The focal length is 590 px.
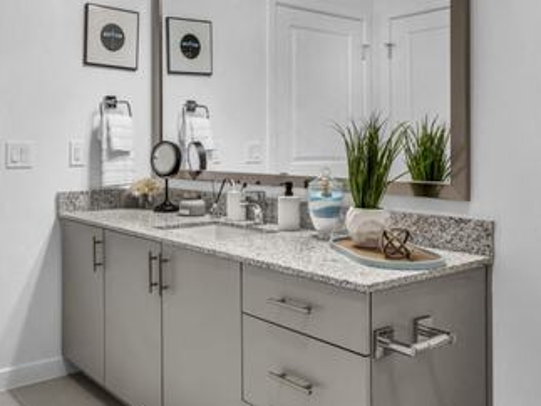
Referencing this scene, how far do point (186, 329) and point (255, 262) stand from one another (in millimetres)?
455

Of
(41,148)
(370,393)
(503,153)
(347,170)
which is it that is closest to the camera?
(370,393)

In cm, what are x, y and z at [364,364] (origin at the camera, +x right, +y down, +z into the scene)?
(20, 36, 142)

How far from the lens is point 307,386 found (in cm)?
154

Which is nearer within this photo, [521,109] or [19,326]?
[521,109]

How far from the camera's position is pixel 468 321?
1.69m

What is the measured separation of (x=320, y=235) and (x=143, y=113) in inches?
50.8

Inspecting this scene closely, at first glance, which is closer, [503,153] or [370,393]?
[370,393]

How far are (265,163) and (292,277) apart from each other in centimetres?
89

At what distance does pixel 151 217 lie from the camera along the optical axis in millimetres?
2537

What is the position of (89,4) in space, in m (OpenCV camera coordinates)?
(-0.85, -0.93, 2.59)

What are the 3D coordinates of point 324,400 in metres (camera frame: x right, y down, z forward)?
(0.12, 0.47, 1.51)

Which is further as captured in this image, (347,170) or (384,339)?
(347,170)

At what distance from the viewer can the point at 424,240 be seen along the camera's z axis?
1853 millimetres

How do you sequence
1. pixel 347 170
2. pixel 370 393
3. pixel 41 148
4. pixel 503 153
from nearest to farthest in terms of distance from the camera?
pixel 370 393
pixel 503 153
pixel 347 170
pixel 41 148

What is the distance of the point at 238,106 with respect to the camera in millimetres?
2474

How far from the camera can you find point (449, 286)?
5.36 ft

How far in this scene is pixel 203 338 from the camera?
6.14ft

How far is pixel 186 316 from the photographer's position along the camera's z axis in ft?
6.34

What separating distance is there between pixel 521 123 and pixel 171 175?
58.7 inches

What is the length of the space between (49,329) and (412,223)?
1717 mm

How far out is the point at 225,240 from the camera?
6.40 ft

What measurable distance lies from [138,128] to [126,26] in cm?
51
